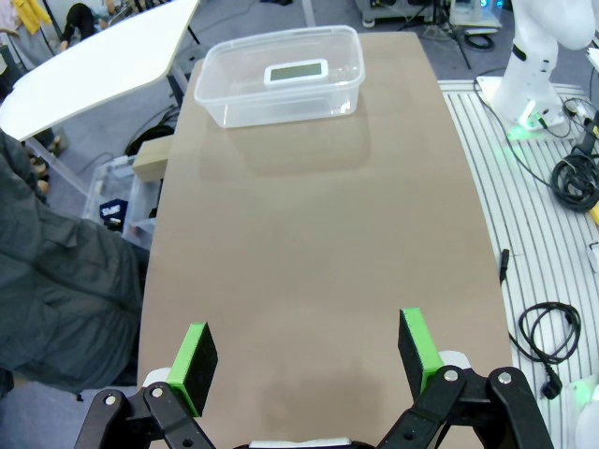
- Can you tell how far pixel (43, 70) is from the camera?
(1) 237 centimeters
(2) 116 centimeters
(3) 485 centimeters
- 2
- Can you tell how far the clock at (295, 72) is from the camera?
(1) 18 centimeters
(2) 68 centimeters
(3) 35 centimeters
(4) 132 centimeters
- 2
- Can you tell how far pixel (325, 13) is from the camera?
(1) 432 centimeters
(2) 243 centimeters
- 2
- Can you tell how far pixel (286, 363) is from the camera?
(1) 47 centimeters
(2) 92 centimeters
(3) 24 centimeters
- 1
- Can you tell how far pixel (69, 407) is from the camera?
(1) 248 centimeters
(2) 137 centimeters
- 2
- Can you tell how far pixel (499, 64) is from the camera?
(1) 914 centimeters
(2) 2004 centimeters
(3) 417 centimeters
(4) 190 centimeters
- 4
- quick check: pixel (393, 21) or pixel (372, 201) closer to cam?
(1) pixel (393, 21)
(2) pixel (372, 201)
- 2
